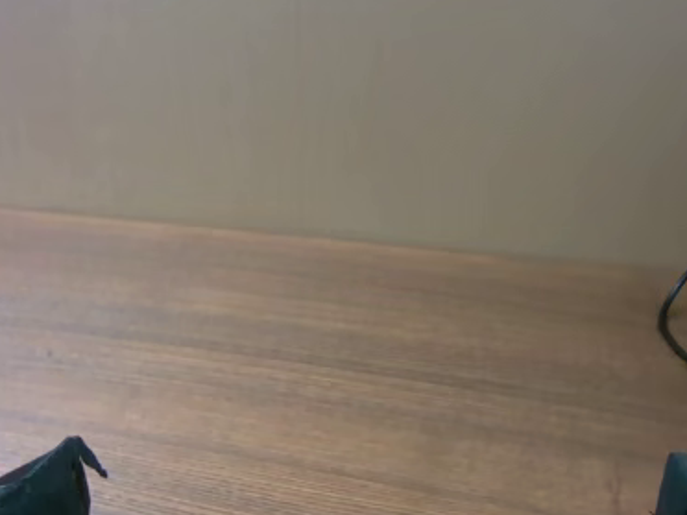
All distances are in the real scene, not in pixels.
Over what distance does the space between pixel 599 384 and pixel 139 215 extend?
1.752 ft

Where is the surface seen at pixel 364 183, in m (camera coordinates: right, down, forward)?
(0.024, -0.077, 0.629)

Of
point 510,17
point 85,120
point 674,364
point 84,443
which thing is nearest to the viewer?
point 84,443

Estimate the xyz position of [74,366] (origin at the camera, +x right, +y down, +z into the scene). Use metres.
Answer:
(-0.195, 0.080, 0.449)

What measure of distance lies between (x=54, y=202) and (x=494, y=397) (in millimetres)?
580

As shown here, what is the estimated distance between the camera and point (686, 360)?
436 mm

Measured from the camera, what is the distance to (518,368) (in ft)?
1.425

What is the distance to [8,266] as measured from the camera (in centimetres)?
60.5

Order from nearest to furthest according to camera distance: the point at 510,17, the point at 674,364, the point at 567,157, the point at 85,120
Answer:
the point at 674,364, the point at 510,17, the point at 567,157, the point at 85,120

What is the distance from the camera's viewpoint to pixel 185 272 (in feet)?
1.925

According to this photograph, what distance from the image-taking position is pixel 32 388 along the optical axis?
42.5 centimetres

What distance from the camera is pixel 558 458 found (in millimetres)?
351

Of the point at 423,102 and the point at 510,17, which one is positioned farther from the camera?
the point at 423,102

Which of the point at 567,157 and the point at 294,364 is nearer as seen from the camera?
the point at 294,364

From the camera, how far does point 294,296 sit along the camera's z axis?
54.1cm

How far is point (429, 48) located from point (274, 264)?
0.256m

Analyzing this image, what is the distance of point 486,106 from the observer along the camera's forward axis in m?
0.566

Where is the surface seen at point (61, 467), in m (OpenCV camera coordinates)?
(-0.041, 0.031, 0.089)

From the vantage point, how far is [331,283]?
562 millimetres

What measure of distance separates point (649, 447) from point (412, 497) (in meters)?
0.154

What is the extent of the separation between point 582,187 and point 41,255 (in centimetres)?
54.6

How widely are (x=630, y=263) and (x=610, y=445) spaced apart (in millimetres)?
286

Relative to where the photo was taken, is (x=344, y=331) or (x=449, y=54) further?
(x=449, y=54)
